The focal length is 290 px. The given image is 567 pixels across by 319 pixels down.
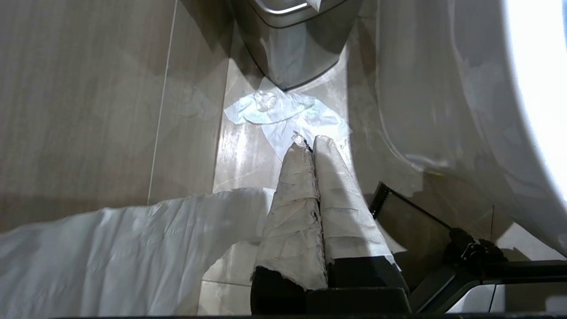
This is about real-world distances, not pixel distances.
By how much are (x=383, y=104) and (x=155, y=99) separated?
48.4 cm

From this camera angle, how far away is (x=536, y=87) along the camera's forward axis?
0.21m

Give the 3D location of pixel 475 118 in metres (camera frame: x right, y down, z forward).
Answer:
(0.183, -0.045, 0.271)

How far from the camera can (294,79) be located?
0.60m

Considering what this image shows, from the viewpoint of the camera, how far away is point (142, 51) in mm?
303

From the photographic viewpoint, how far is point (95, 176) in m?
0.25

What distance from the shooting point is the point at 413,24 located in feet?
1.64

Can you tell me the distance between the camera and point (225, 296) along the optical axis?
63.0 cm

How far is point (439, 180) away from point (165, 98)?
59.7cm

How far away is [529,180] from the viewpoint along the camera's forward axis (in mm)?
224

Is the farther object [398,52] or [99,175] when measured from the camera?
[398,52]

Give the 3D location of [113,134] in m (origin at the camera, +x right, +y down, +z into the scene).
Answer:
(-0.160, -0.028, 0.267)

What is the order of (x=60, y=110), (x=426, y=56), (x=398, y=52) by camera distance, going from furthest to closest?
(x=398, y=52) → (x=426, y=56) → (x=60, y=110)

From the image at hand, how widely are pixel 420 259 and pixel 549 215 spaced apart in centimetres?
45.1

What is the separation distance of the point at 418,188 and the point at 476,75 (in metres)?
0.44

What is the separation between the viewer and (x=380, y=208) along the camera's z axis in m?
0.64

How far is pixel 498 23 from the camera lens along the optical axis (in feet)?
0.73

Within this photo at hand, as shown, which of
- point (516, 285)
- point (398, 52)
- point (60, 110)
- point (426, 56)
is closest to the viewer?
point (60, 110)

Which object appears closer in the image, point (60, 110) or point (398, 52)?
point (60, 110)

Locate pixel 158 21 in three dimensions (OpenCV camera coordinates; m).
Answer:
(-0.146, -0.166, 0.330)

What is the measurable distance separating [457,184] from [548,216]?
1.538 feet

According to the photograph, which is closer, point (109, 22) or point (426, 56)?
point (109, 22)

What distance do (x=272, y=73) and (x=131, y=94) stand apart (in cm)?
33.0
